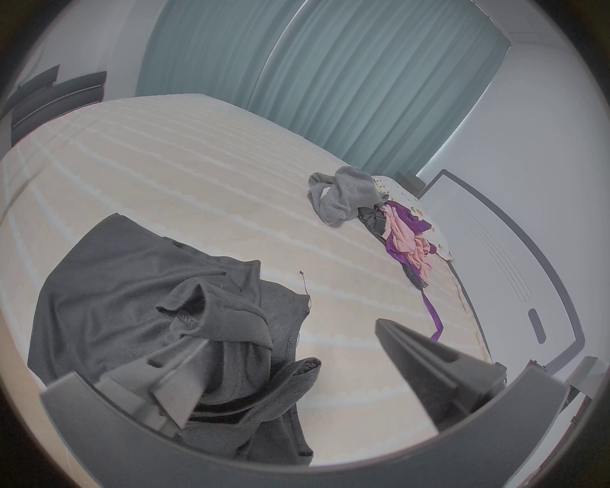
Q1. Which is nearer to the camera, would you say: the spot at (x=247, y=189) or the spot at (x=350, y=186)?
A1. The spot at (x=247, y=189)

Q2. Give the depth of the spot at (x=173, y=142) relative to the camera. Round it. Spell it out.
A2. Thirty centimetres

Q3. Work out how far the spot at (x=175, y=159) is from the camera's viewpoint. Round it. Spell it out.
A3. Twenty-seven centimetres

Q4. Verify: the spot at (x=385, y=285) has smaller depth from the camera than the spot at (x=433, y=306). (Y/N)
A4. Y

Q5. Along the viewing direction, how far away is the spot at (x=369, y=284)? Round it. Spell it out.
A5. Thirty-one centimetres

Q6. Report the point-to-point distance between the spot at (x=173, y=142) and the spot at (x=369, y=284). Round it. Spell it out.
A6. Fifty-seven centimetres

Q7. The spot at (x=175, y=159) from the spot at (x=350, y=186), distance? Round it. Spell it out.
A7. Forty centimetres

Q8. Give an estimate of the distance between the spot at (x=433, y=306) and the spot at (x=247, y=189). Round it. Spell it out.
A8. Fifty-eight centimetres

